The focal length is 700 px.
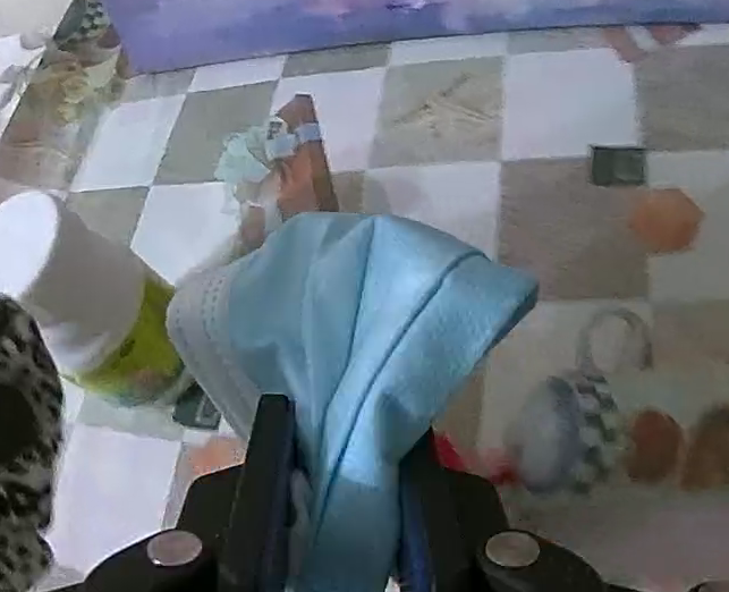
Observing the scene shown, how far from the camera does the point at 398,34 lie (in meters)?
0.341

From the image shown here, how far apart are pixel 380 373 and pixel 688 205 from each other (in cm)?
19.6

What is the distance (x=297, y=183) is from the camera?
324mm

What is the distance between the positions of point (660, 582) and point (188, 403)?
200 millimetres

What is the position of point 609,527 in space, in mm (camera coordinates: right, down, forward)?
(81, 77, 211)

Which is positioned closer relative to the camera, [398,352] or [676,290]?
[398,352]

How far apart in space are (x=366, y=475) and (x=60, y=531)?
230mm

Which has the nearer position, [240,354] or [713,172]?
[240,354]

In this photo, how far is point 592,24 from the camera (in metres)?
0.309

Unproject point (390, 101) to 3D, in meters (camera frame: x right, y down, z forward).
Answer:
(0.013, -0.094, 0.328)

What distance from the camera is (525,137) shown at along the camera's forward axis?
11.58 inches

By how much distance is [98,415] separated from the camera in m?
0.302

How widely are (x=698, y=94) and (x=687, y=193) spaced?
0.054m

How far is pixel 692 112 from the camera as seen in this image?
0.272 metres

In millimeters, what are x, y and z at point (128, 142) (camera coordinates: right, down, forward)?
(-136, -88, 380)

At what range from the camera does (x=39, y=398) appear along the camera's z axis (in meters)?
0.172

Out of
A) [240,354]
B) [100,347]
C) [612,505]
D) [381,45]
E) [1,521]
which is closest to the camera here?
[240,354]

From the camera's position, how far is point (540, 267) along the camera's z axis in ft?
0.873

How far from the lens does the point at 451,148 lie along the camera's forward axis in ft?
1.000

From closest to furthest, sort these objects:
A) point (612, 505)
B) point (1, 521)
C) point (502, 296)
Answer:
point (502, 296)
point (1, 521)
point (612, 505)

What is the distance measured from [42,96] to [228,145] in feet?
0.496

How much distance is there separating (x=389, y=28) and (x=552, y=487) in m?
0.237

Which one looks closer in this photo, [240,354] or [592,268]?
[240,354]
